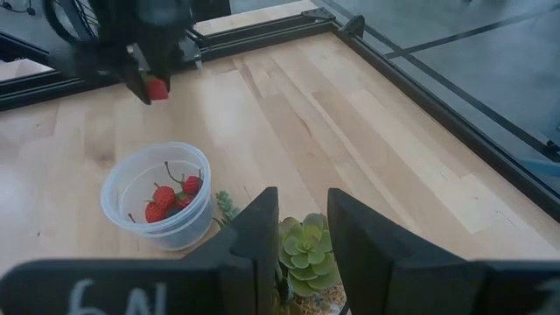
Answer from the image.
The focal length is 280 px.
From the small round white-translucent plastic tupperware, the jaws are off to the right as seen in the photo.
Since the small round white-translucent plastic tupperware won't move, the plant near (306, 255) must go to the left in the image to meet it.
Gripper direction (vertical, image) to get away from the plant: up.
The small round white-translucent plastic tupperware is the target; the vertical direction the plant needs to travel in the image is up.
